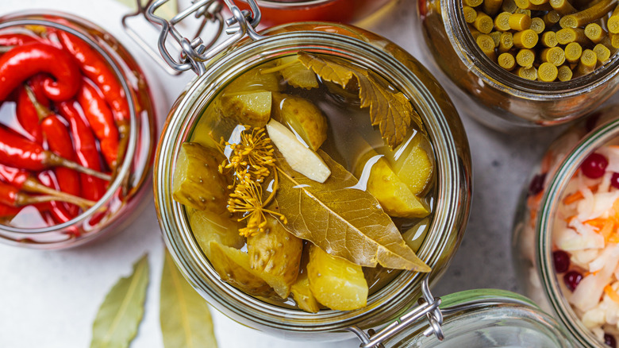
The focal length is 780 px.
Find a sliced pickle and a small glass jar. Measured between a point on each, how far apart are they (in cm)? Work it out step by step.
Sliced pickle: at (275, 256), depth ~ 24.1 cm
Small glass jar: at (444, 179), depth ~ 25.8 cm
Difference in the image plane ~ 6.0 cm
Depth difference = 25.8 - 24.1 = 1.7 cm
Total distance = sqrt(difference in the image plane**2 + depth difference**2) = sqrt(6.0**2 + 1.7**2) = 6.2 cm
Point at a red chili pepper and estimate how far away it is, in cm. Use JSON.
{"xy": [84, 151], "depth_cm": 32.7}
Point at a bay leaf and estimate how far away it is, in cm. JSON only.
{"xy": [342, 218], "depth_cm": 24.3}
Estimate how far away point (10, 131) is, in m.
0.332
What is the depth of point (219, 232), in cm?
25.0
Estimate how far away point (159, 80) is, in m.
0.342
